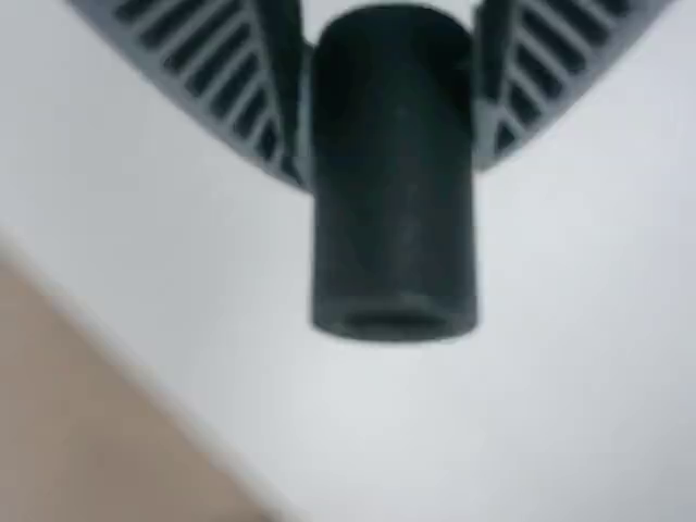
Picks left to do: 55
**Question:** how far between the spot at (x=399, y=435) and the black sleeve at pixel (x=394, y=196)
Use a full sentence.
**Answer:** The straight-line distance between the spot at (x=399, y=435) and the black sleeve at pixel (x=394, y=196) is 23 cm.

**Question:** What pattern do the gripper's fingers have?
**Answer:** Parallel slanted ribs

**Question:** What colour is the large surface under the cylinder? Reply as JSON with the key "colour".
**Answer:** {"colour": "white"}

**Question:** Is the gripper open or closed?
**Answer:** It is closed around a cylinder.

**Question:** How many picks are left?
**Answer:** There are 55 picks left.

